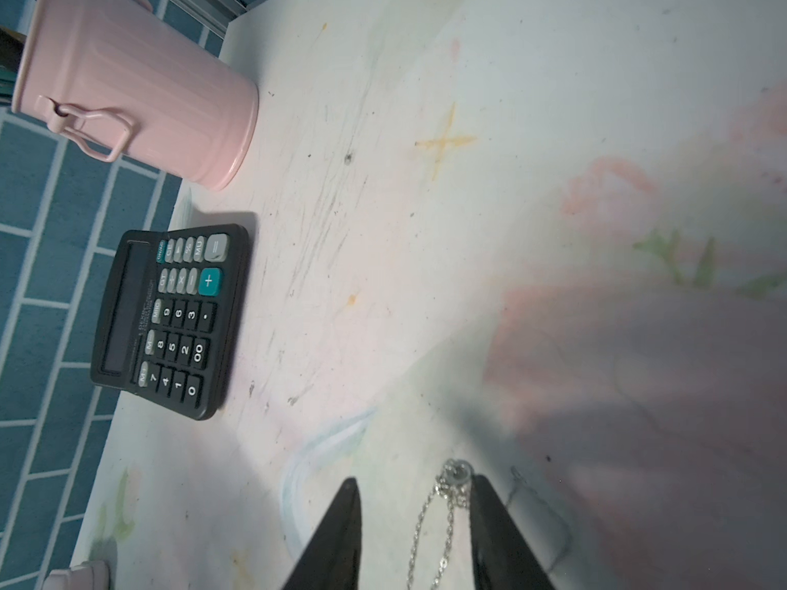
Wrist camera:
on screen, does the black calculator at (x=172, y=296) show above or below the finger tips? Above
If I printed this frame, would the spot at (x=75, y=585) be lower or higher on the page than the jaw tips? Lower
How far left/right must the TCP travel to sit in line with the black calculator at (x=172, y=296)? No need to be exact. Left: 17cm
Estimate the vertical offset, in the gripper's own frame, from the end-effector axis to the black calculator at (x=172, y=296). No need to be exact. Down: 3cm
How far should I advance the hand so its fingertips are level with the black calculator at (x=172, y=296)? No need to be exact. Around 16cm
